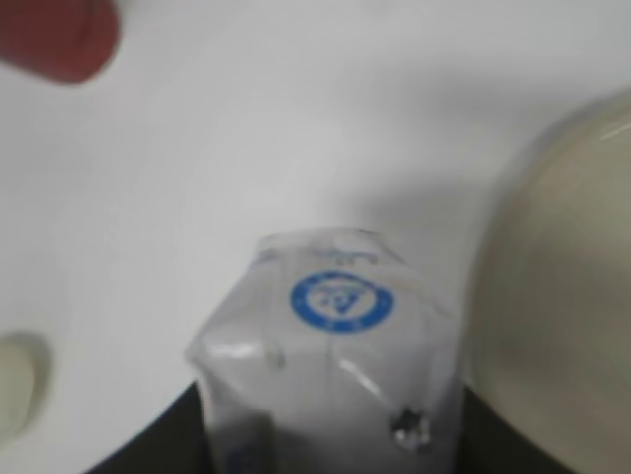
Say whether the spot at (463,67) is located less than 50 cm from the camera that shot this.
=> yes
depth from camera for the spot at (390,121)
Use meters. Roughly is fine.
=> approximately 0.24 m
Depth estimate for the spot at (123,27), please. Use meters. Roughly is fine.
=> approximately 0.26 m
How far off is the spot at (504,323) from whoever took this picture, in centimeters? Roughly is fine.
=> approximately 23 cm
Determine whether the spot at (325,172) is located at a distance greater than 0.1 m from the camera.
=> yes
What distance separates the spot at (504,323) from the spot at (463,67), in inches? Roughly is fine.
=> approximately 4 in
